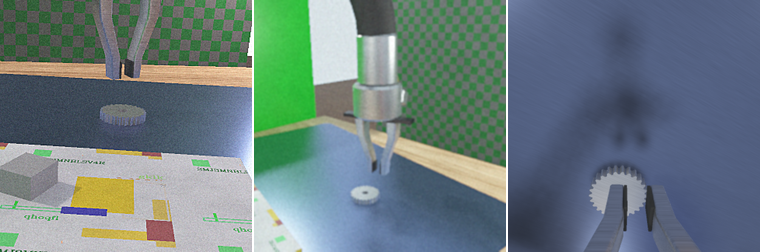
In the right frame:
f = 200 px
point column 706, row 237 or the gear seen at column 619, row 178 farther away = point column 706, row 237
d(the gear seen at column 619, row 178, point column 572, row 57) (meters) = 0.092
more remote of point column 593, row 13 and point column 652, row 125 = point column 652, row 125
